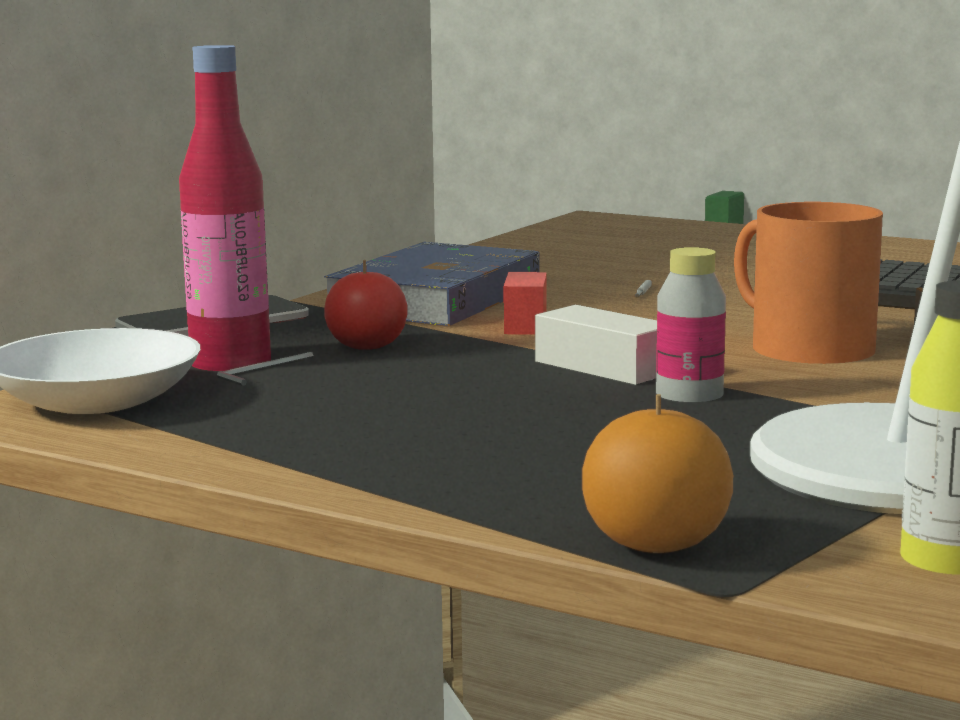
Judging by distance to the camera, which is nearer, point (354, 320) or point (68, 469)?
point (68, 469)

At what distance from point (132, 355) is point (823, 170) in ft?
7.876

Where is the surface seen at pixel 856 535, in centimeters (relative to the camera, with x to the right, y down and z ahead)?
(19.7, 9.2, 83.0)

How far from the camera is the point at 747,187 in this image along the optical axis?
3386mm

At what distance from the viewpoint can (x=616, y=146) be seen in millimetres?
3498

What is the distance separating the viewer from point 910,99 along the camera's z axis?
10.472 feet

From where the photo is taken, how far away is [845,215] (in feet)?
3.994

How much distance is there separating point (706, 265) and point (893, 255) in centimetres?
56.6

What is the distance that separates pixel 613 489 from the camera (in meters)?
0.779

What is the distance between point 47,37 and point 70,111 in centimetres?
6.9

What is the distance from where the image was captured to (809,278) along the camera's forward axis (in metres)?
1.152

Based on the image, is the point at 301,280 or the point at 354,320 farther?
the point at 301,280

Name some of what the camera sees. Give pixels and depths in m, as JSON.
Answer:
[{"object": "mug", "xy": [813, 280], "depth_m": 1.152}, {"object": "bottle", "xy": [691, 329], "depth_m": 1.056}]

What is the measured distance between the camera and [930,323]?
2.956 feet

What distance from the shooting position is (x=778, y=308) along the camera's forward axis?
1171 millimetres

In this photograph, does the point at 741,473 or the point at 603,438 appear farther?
the point at 741,473

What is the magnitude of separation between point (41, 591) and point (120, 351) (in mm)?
415

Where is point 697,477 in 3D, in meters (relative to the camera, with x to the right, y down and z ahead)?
(0.106, 0.057, 0.774)
